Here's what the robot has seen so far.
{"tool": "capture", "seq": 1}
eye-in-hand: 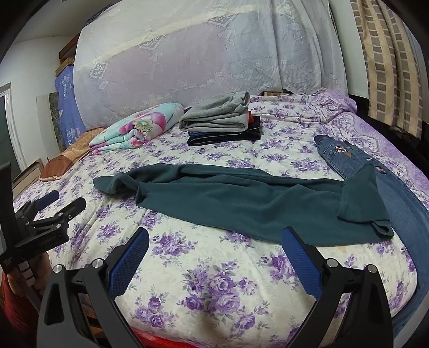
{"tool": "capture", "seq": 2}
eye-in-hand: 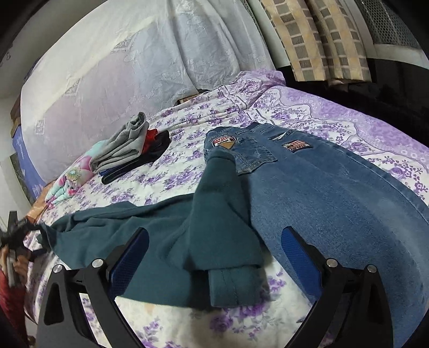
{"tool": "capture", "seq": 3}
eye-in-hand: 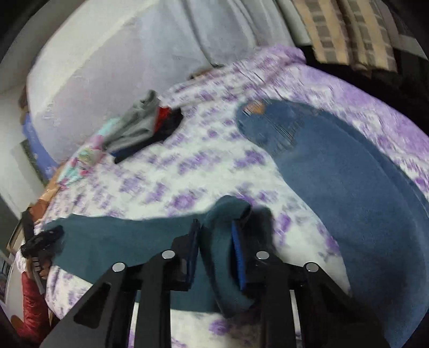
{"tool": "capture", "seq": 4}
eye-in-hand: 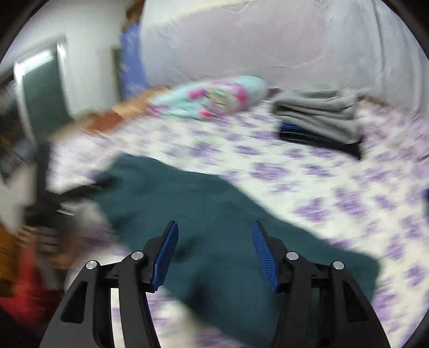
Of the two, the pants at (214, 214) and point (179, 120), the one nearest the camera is the pants at (214, 214).
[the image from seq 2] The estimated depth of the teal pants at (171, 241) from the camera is 15.5 centimetres.
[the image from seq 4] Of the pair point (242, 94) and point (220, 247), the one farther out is point (242, 94).
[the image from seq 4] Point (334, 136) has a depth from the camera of 30.1 centimetres.
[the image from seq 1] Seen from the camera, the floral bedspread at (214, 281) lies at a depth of 16.0 centimetres.
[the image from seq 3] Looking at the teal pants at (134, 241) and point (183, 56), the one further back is point (183, 56).
